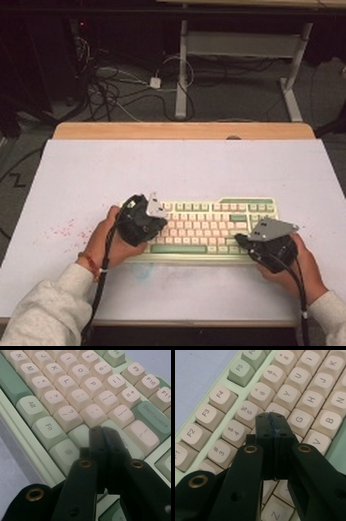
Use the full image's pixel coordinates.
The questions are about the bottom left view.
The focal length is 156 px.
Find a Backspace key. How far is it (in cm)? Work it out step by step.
Pixel: (155, 420)
Endpoints: (138, 404), (169, 436)
Size in pixels = √((169 - 138)² + (436 - 404)²) = 45 px
True size ≈ 3.6 cm
Distance = focal length × true size / size in pixels = 156 × 3.6 / 45 = 12.5 cm
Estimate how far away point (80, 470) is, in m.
0.07
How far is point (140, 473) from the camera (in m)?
0.07
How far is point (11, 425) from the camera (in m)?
0.12
